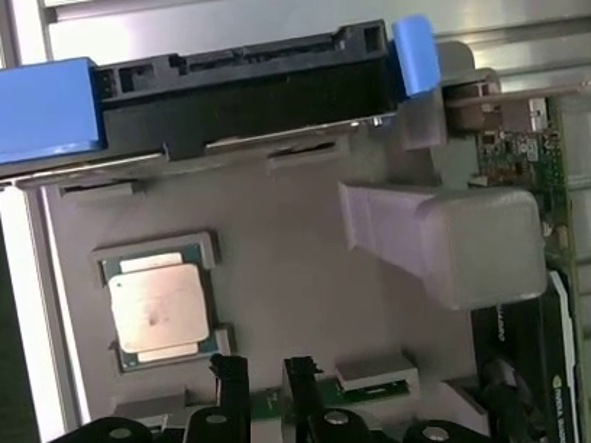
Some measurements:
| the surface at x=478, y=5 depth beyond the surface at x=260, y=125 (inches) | 6.5 |
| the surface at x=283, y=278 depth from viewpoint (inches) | 11.1 |
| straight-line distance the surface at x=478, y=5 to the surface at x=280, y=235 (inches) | 6.1 |
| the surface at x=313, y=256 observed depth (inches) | 11.2 |
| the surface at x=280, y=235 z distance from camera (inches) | 11.0 |
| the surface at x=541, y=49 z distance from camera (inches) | 11.9 |
